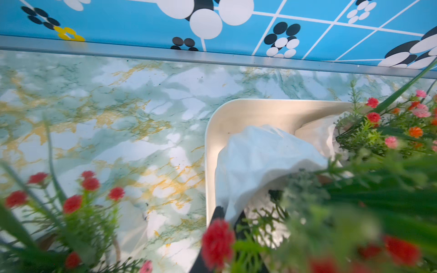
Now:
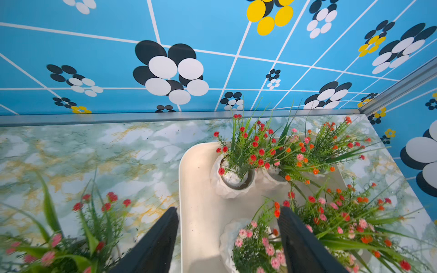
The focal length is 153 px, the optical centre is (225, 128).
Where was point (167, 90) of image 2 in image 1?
[189, 10]
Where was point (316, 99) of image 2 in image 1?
[408, 50]
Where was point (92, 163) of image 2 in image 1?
[86, 111]
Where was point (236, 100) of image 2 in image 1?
[288, 40]
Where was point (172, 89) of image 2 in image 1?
[196, 7]
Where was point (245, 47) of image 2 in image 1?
out of view
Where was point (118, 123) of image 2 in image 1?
[120, 58]
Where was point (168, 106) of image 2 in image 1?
[189, 41]
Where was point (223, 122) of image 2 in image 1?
[264, 72]
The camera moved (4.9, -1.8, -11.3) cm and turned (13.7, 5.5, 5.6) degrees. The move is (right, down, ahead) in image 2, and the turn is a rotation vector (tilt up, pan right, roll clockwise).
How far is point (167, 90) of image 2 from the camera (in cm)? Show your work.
Same point in image 1: (189, 10)
Lens distortion: small, but non-square pixels can throw off triangulation
Depth ≈ 38.0 cm
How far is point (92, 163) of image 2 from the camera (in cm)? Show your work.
Same point in image 1: (86, 111)
Lens distortion: small
Without the rotation = (86, 111) rotated by (-13.7, -5.5, -5.6) degrees = (55, 164)
Disparity in x = 55 − 92 = -37 px
Pixels from centre = 55 − 225 = -170 px
Depth = (focal length × move right − pixels from centre × move ahead) ÷ disparity = (153 × 4.9 − (-170) × (-11.3)) ÷ (-37) = (749.7 − 1921) ÷ (-37) = -1171.3 ÷ (-37) = 31.7 cm
